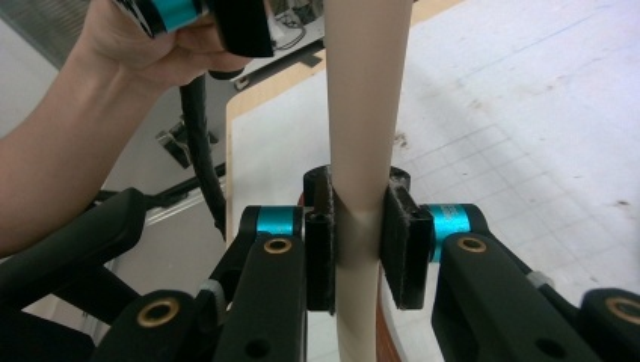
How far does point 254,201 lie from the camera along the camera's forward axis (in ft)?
1.03

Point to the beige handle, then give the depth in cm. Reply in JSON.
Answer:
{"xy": [363, 113], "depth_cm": 6.9}

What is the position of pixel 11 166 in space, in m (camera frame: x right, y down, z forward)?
(-0.266, -0.011, 0.280)

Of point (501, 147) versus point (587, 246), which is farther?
point (501, 147)

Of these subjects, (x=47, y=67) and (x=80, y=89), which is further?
(x=47, y=67)

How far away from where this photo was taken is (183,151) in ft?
5.26

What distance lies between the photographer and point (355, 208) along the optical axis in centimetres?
8.8

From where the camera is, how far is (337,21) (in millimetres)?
60

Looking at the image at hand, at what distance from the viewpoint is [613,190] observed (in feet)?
0.64

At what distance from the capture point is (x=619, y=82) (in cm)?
23.9

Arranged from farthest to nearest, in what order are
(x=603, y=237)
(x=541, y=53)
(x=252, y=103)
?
(x=252, y=103), (x=541, y=53), (x=603, y=237)

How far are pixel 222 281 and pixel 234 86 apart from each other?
203.6cm

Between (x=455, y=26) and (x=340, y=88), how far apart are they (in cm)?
37.1

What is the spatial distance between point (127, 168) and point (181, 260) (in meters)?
0.97

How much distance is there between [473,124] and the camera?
0.881ft

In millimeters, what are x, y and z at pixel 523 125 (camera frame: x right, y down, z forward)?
(154, -41, 249)

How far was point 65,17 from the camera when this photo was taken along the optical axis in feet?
6.99

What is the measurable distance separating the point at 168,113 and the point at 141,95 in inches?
84.13
